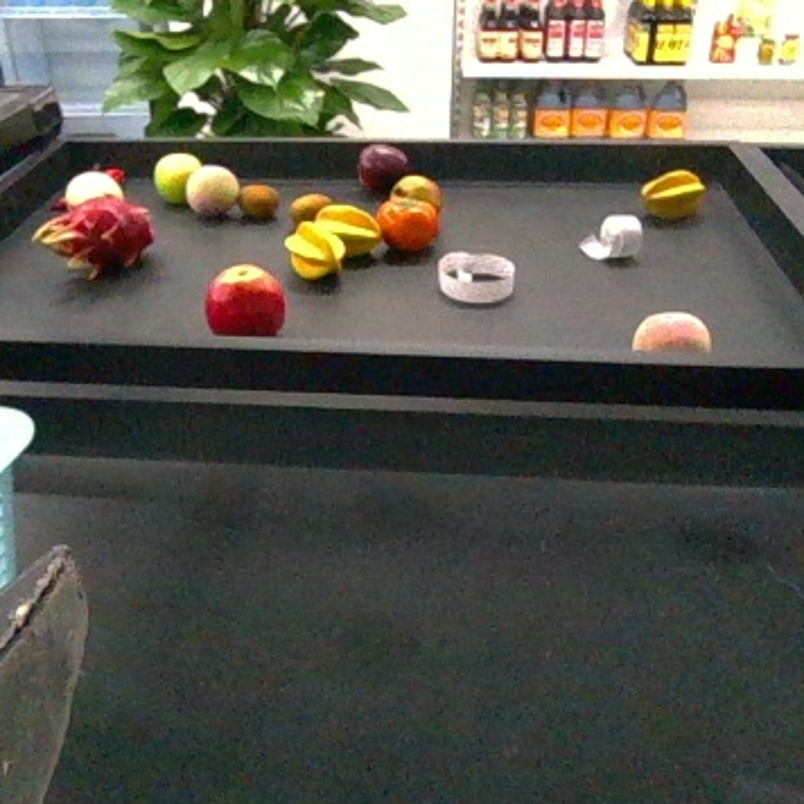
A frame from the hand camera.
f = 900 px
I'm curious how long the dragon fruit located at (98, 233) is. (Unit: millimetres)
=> ~130 mm.
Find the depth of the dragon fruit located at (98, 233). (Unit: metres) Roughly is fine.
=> ~1.20 m.
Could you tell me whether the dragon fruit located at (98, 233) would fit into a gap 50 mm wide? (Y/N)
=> N.
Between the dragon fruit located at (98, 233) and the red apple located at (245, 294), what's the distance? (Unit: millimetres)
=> ~295 mm.
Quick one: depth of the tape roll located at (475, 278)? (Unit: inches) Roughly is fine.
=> ~46 in.
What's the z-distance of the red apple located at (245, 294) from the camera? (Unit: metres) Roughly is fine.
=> ~1.03 m.
